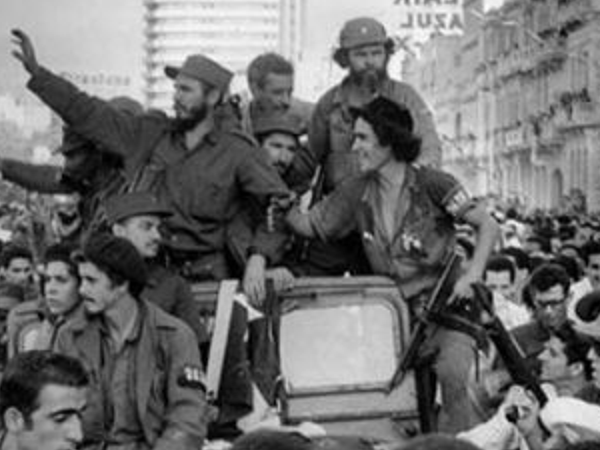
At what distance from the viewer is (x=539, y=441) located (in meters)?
7.31

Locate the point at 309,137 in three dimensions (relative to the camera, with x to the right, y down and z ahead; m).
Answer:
(0.05, -0.53, 11.37)

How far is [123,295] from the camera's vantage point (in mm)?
7124

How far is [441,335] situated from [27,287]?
6.15m

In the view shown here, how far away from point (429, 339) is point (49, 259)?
1783 millimetres

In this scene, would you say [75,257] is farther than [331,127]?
No

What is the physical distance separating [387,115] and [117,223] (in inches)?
67.8

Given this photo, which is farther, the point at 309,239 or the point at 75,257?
the point at 309,239

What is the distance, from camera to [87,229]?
10382 mm

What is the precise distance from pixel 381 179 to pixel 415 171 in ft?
0.57

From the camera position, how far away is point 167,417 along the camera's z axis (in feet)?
22.9

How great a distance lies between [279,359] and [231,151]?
6.52 ft

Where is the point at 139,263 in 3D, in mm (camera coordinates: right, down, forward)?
(-604, 143, 7120)

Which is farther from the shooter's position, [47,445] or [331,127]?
[331,127]

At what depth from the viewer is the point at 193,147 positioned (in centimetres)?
998

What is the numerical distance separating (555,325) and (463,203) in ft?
2.93

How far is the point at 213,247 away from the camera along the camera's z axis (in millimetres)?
9846

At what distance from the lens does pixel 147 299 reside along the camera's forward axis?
7989mm

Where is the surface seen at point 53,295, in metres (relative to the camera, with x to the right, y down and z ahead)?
(-1.10, 0.31, 8.43)

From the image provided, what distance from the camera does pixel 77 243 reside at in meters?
9.60

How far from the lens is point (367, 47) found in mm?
10839

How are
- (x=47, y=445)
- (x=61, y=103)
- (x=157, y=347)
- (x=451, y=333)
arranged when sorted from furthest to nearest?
1. (x=61, y=103)
2. (x=451, y=333)
3. (x=157, y=347)
4. (x=47, y=445)

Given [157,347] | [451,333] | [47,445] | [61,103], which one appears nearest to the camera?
[47,445]
